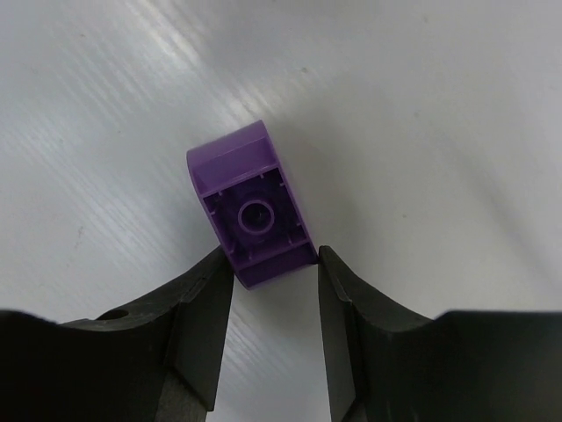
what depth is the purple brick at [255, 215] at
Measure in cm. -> The purple brick at [255, 215] sits about 13.1 cm away.
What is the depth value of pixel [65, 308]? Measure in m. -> I'd say 0.154 m.
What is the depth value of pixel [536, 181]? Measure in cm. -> Pixel [536, 181] sits about 15.7 cm away.
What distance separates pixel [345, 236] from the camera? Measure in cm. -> The depth is 15.6 cm.
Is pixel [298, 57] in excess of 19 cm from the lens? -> No.
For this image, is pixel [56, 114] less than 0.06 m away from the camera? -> No.
